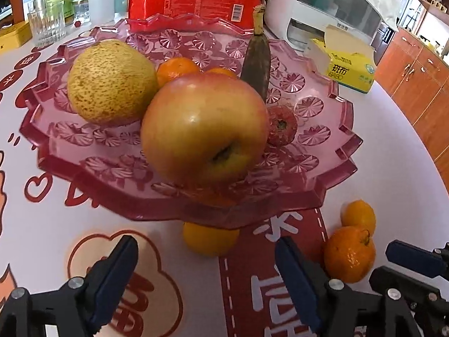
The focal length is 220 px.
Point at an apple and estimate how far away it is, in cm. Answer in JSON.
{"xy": [204, 125], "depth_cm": 8.6}
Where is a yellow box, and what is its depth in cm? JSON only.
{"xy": [343, 57], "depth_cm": 30.8}
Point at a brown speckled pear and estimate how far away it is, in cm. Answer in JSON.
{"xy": [112, 83], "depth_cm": 11.0}
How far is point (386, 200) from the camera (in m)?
0.200
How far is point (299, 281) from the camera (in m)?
0.079
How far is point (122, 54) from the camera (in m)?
0.110
